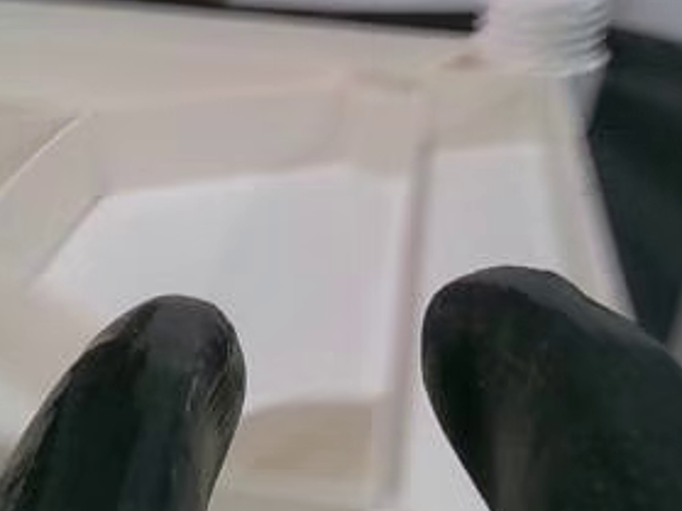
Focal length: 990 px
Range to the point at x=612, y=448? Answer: approximately 2.7in
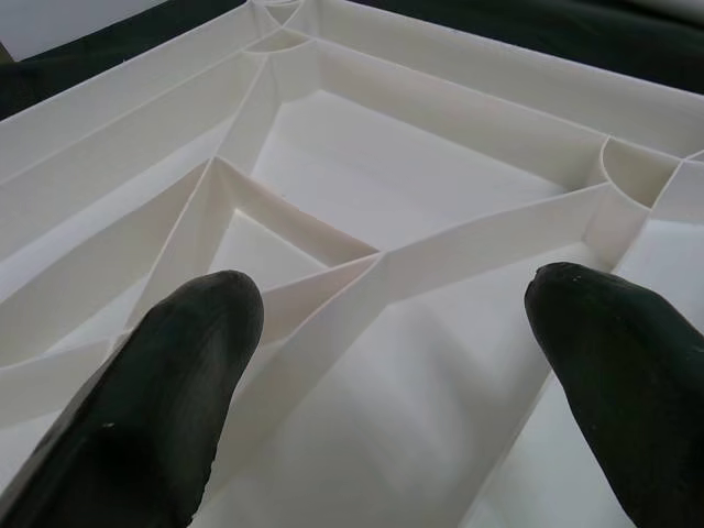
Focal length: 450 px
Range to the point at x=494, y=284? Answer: approximately 6.8in
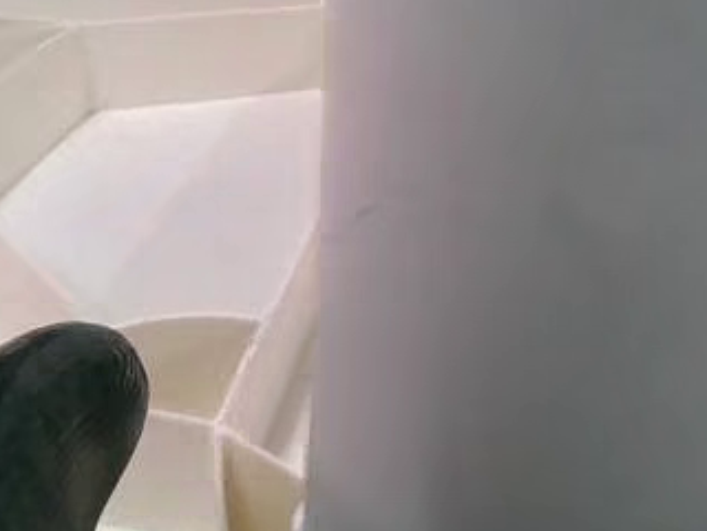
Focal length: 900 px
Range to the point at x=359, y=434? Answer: approximately 2.3in
